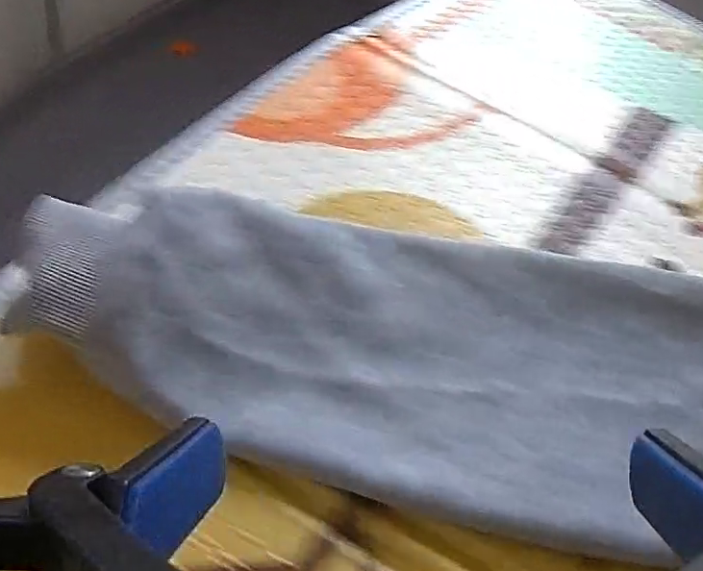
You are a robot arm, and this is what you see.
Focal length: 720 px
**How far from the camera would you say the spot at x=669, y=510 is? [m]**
0.114

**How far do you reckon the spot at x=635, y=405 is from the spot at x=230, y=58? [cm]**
145.2

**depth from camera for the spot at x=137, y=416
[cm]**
31.8

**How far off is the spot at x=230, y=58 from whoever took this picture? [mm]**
1597

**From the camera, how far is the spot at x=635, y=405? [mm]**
338

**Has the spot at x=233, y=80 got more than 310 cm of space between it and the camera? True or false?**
False.

